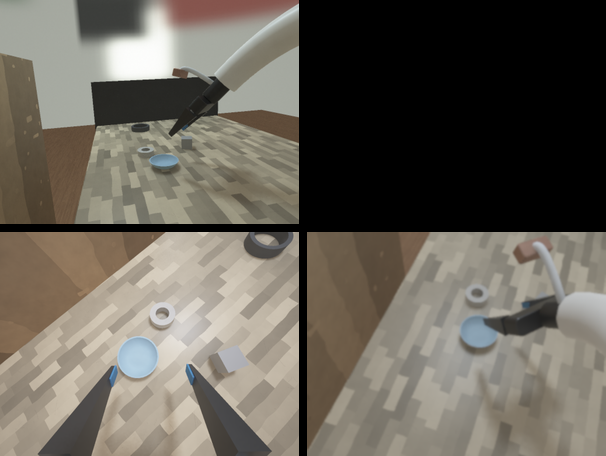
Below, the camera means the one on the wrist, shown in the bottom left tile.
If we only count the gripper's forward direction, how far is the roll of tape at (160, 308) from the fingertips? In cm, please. 16 cm.
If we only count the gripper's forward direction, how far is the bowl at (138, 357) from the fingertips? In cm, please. 10 cm.
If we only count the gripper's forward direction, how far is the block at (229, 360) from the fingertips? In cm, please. 5 cm.
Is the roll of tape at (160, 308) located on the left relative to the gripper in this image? Nope.
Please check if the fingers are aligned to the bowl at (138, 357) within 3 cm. Nope.
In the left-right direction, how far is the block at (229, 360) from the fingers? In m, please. 0.14 m to the right.
